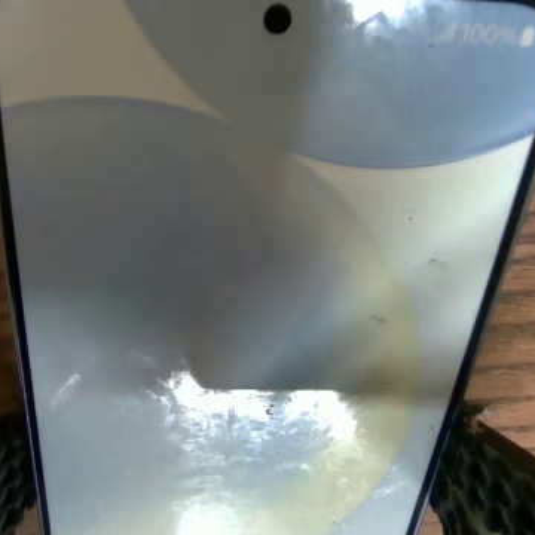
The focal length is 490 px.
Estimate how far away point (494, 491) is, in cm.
7.3
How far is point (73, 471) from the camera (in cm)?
8.9
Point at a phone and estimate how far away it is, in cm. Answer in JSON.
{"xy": [268, 156], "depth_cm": 6.5}
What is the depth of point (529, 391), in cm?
9.2
